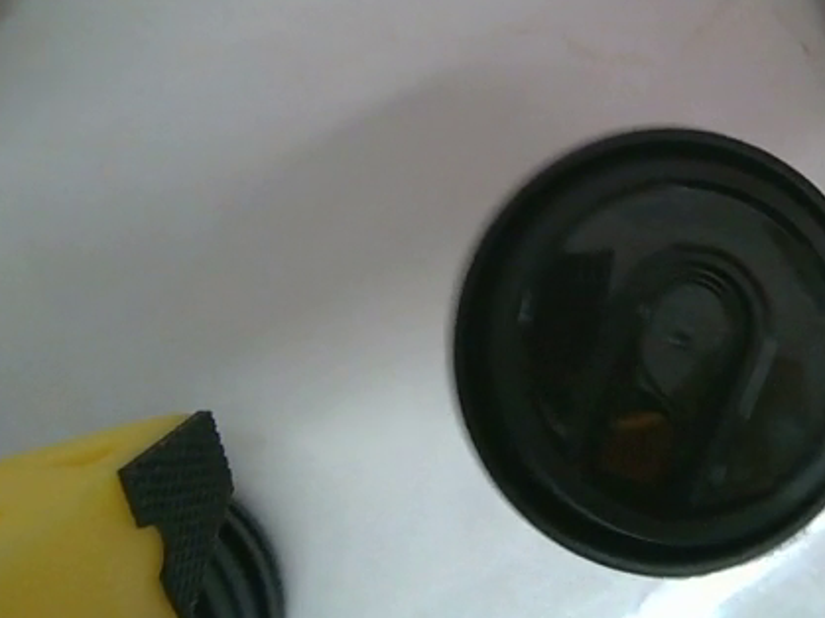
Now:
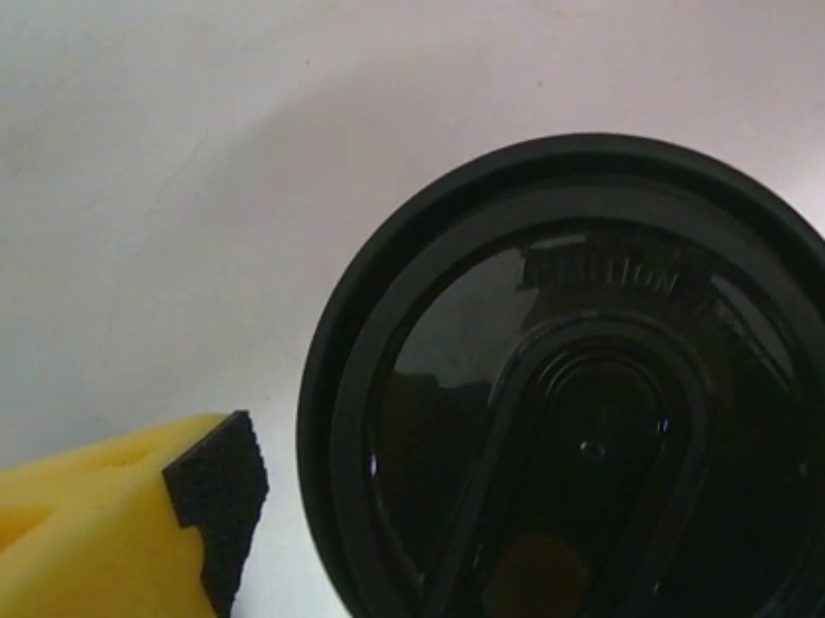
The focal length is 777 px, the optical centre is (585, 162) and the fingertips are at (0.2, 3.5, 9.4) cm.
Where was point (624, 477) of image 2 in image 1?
[706, 365]
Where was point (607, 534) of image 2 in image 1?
[693, 406]
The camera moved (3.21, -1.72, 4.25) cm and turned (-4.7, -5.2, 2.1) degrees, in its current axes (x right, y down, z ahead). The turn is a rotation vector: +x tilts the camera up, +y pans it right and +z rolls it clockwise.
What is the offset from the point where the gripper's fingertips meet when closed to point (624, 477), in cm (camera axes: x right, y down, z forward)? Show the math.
Same point in image 1: (706, 365)
Lens distortion: small
With the camera's turn undone = (706, 365) rotated by (4.7, 5.2, -2.1) degrees = (783, 295)
Parallax in y = 295 - 477 = -182 px
Pixels from centre = 295 - 162 = 133 px
Depth = (focal length · move down - pixels from centre · move ahead) / parallax = (777 · (-1.72) - 133 · 4.25) / (-182) = (-1336.44 - 565.25) / (-182) = -1901.69 / (-182) = 10.4 cm
Right of the camera = (x - centre x) · depth / focal length = (624 - 585) · 10.4 / 777 = 0.5 cm
Down from the camera = (y - centre y) · depth / focal length = (477 - 162) · 10.4 / 777 = 4.2 cm
From the fingertips = (right, down, depth) - fingertips = (0.5, 4.2, 10.4) - (0.2, 3.5, 9.4) = (0.3, 0.7, 1.0) cm
Between the fingers? maybe
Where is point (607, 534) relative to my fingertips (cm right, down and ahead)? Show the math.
Same point in image 1: (693, 406)
Lens distortion: small
With the camera's turn undone = (693, 406) rotated by (4.7, 5.2, -2.1) degrees = (771, 336)
Parallax in y = 336 - 534 = -198 px
Pixels from centre = 336 - 162 = 174 px
Depth = (focal length · move down - pixels from centre · move ahead) / parallax = (777 · (-1.72) - 174 · 4.25) / (-198) = (-1336.44 - 739.5) / (-198) = -2075.94 / (-198) = 10.5 cm
Right of the camera = (x - centre x) · depth / focal length = (607 - 585) · 10.5 / 777 = 0.3 cm
Down from the camera = (y - centre y) · depth / focal length = (534 - 162) · 10.5 / 777 = 5.0 cm
From the fingertips = (right, down, depth) - fingertips = (0.3, 5.0, 10.5) - (0.2, 3.5, 9.4) = (0.1, 1.5, 1.1) cm
Between the fingers? no
